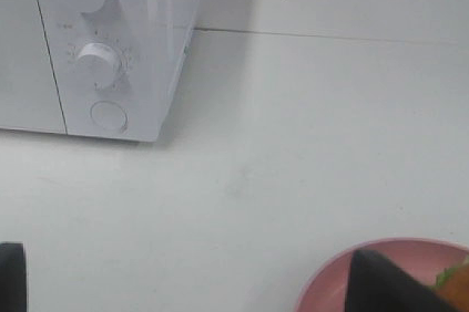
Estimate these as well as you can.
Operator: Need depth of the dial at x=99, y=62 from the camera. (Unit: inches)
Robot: 18.5 inches
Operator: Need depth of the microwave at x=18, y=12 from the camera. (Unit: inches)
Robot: 18.5 inches
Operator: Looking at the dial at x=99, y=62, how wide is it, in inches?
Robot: 1.5 inches
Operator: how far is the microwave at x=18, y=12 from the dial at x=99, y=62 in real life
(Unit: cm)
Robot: 7.9 centimeters
